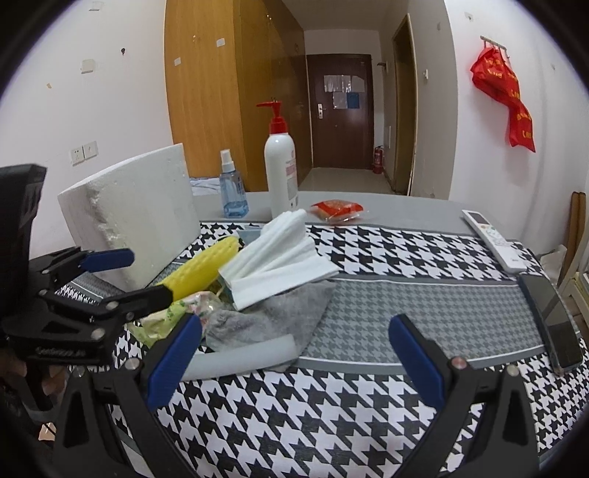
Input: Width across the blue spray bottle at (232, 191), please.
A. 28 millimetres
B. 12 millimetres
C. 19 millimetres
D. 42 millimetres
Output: D
